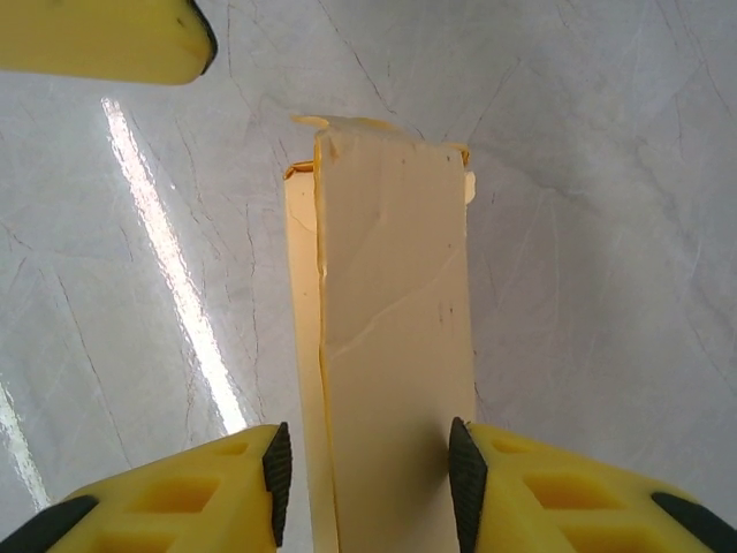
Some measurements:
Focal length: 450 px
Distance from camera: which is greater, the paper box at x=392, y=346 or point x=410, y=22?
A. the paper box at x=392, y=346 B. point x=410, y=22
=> B
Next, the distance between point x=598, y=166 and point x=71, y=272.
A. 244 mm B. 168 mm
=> A
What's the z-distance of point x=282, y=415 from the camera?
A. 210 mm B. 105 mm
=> A
